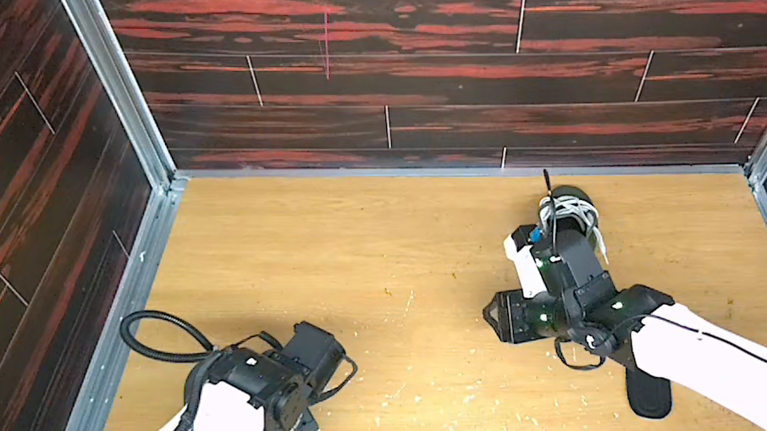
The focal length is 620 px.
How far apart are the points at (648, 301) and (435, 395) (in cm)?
40.9
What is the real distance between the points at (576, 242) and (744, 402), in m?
0.227
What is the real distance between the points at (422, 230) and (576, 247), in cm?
50.8
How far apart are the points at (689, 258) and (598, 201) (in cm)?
18.7
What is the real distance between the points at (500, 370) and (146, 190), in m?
0.790
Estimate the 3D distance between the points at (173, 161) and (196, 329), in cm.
59.7
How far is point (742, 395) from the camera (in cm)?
52.0
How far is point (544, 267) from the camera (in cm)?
69.1
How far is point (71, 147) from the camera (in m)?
0.958
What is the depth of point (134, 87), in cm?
110.2
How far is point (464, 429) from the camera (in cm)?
90.6
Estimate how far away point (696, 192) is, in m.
1.192
